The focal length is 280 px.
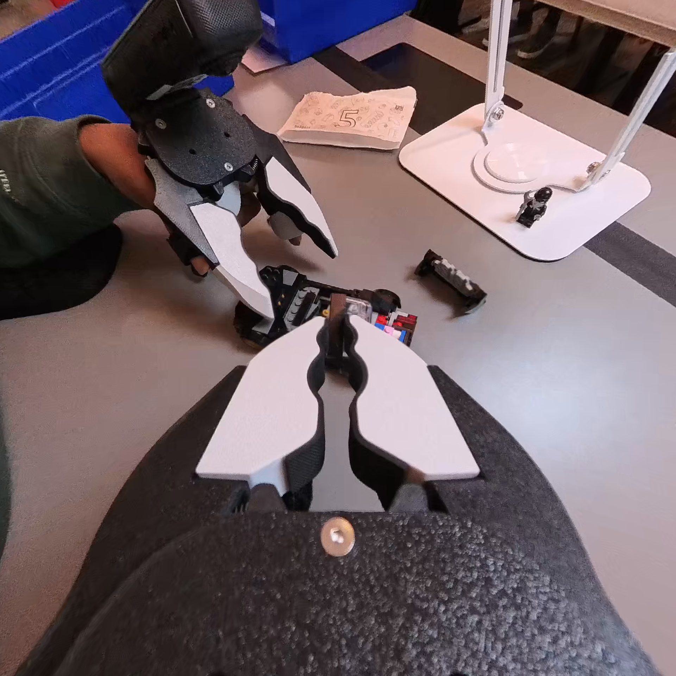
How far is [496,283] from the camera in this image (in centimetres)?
26.5

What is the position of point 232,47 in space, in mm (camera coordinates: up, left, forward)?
(135, 49, 131)

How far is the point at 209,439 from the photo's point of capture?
7.1 centimetres

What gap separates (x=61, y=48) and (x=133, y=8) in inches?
5.06

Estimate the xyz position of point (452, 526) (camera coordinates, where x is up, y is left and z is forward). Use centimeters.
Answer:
(-3.4, -2.1, 5.1)

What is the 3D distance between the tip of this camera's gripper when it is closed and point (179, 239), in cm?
13.9

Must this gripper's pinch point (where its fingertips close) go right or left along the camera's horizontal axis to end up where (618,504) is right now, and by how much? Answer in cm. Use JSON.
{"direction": "right", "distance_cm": 18.4}

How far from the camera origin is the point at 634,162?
30.8 centimetres

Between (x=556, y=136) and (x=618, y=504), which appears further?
(x=556, y=136)

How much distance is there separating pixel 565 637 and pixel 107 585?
70 mm

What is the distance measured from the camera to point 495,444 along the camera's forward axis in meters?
0.070

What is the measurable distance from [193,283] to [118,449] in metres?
0.168

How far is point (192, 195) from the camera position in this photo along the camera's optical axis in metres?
0.189

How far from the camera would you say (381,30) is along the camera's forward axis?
0.497 meters

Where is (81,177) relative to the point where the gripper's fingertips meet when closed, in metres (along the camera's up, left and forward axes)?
(0.119, 0.203, 0.081)

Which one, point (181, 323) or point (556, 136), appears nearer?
point (181, 323)

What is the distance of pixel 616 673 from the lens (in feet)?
0.123

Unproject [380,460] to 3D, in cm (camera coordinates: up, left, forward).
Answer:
(-2.9, -1.0, 6.7)

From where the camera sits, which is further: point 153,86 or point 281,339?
point 153,86

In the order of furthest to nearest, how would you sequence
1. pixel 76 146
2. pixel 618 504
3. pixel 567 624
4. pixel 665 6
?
pixel 76 146 > pixel 618 504 > pixel 665 6 > pixel 567 624

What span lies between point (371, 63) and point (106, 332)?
1.791ft

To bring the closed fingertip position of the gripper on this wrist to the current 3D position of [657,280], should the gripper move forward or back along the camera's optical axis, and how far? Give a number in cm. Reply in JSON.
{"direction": "forward", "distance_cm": 10.5}

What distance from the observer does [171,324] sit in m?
0.283

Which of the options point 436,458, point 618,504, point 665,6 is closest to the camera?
point 436,458

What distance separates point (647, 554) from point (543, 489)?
0.211m

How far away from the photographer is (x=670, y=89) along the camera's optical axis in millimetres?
1410

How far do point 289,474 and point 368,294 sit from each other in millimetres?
191
